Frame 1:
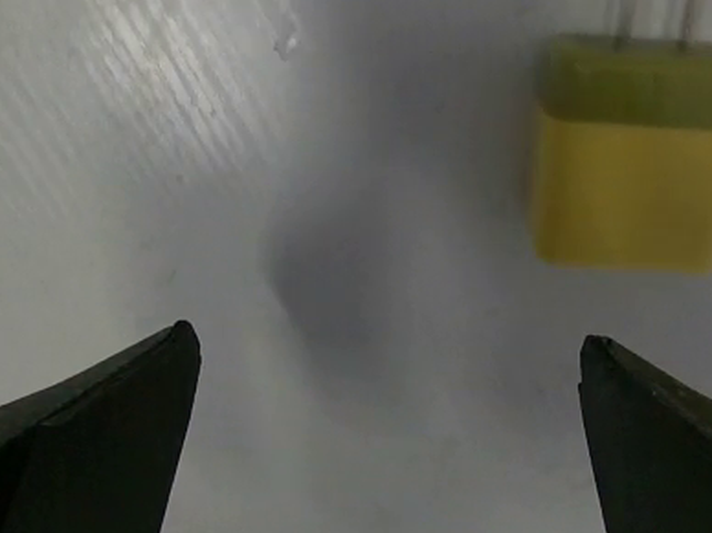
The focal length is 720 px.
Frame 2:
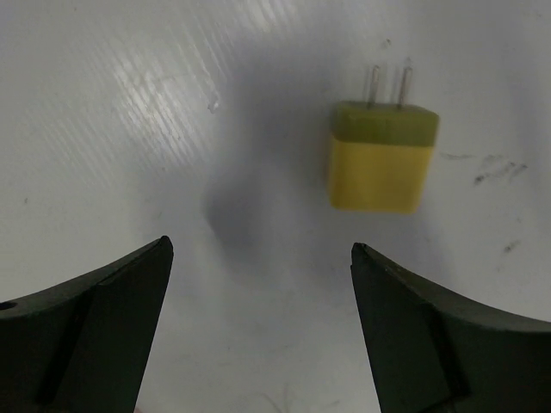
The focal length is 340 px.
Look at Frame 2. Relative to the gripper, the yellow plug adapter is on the right.
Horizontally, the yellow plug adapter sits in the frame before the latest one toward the right.
